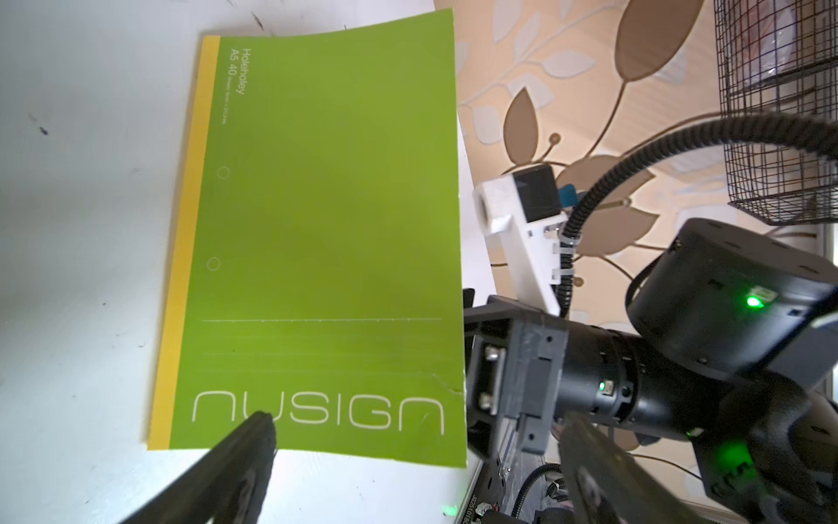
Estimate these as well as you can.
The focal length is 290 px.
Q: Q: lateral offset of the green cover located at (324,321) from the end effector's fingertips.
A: 1.7 inches left
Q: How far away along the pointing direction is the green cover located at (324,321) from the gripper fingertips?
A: 1.9 inches
